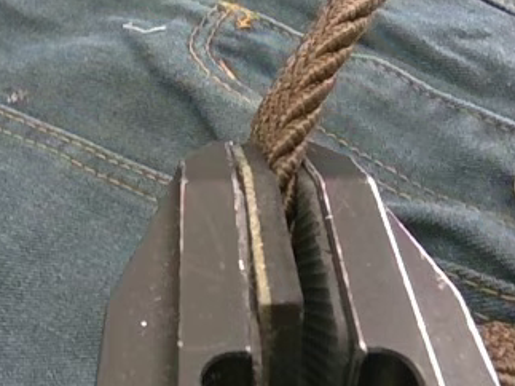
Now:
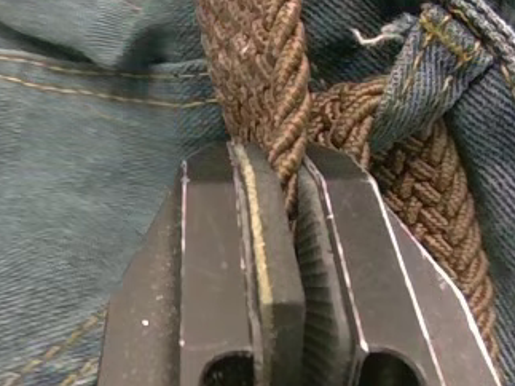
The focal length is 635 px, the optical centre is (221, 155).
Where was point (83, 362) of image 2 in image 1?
out of view
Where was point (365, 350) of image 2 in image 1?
on the gripper
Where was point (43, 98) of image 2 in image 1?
hidden
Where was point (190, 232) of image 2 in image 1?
on the gripper
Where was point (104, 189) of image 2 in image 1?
hidden
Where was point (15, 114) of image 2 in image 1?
hidden
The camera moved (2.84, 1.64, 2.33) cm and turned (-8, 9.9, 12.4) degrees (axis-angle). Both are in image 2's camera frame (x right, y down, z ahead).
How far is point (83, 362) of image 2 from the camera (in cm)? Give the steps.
In image 1: out of view, so can't triangulate
Depth ≈ 10.7 cm
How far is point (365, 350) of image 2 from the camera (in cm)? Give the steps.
In image 1: it moves with the camera, so can't triangulate
Depth ≈ 5.8 cm
